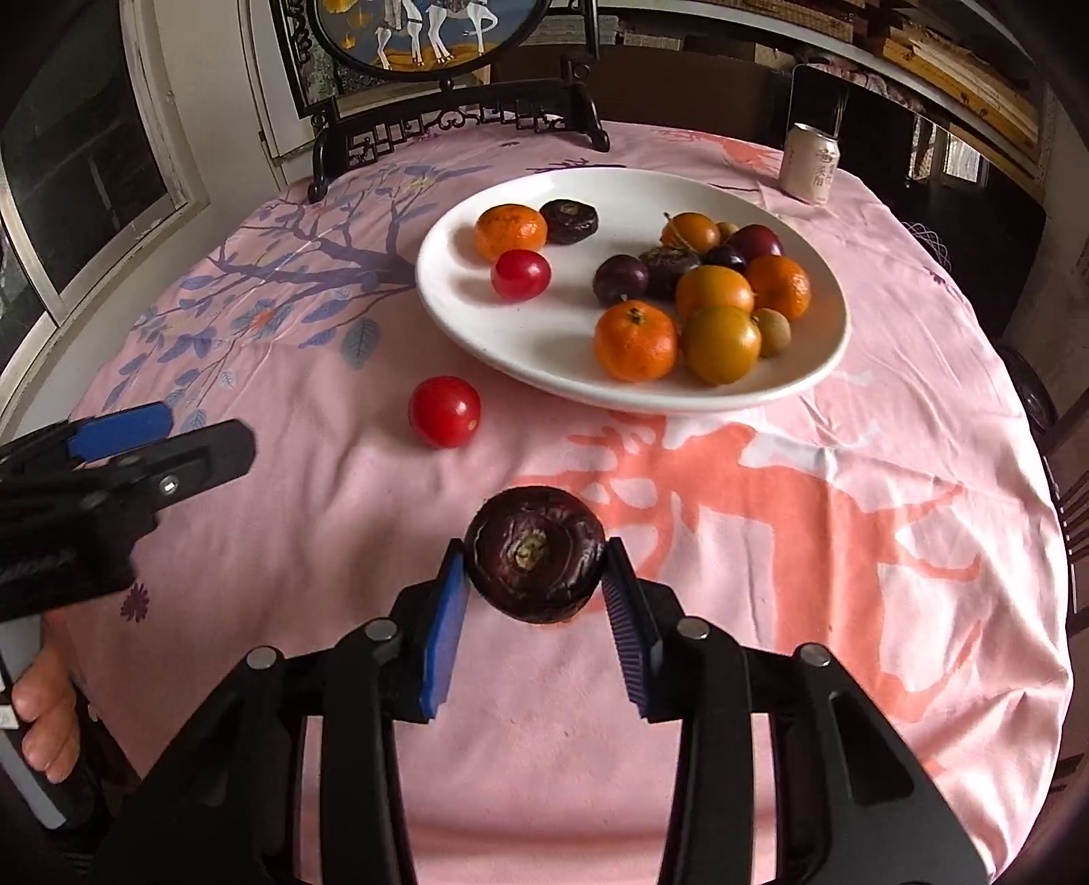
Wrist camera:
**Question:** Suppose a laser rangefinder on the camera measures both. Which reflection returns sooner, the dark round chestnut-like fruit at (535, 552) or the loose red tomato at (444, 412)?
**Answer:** The dark round chestnut-like fruit

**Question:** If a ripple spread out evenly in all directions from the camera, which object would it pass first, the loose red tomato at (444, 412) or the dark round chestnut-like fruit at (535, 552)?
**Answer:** The dark round chestnut-like fruit

